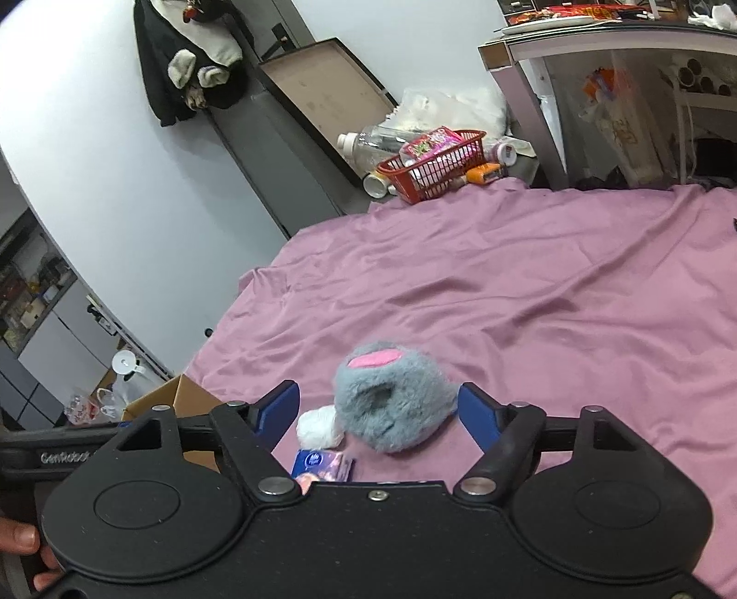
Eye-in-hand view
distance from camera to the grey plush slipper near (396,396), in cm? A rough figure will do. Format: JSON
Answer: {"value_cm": 24}
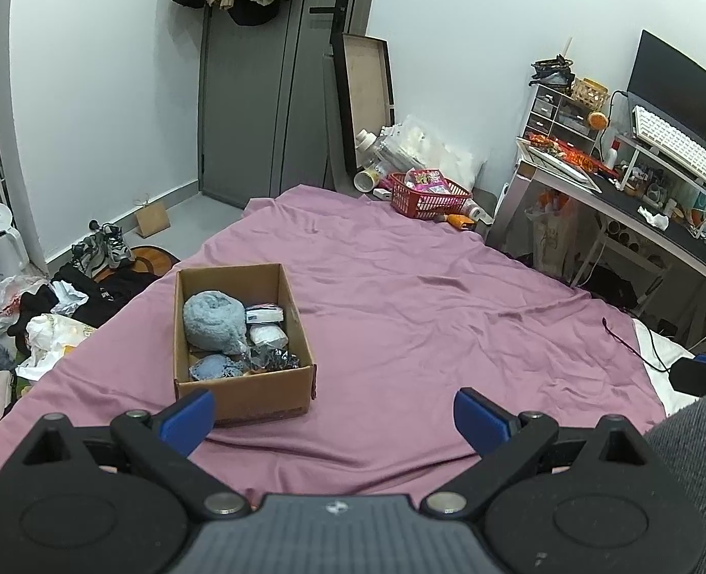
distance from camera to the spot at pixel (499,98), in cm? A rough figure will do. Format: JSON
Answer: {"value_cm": 109}
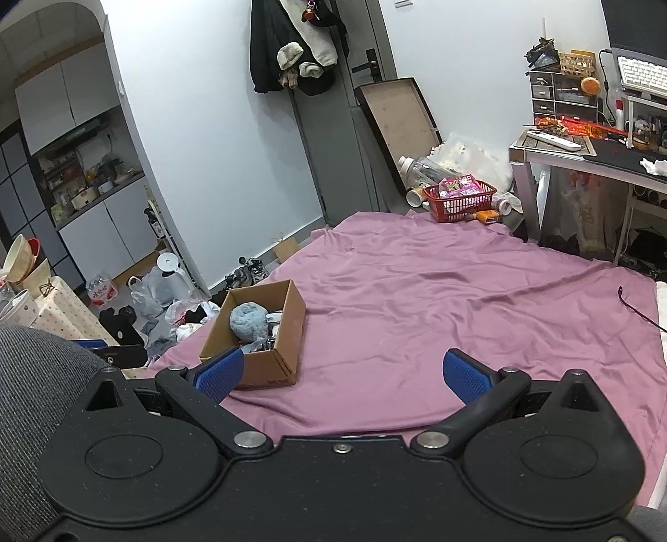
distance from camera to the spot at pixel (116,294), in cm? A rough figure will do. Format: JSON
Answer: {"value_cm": 210}
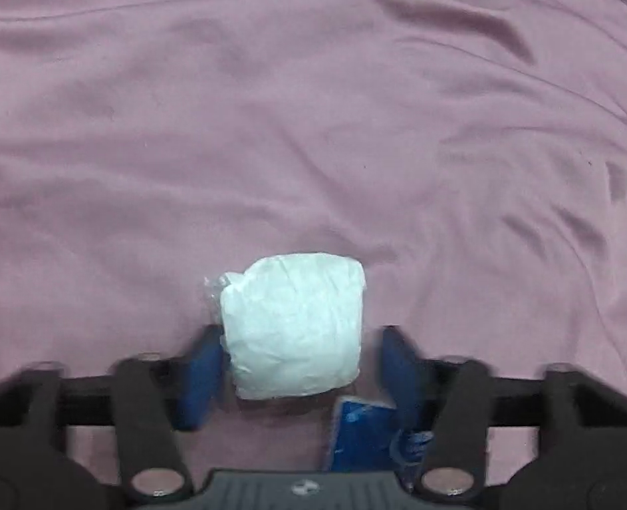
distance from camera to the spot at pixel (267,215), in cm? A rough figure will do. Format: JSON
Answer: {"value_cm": 18}
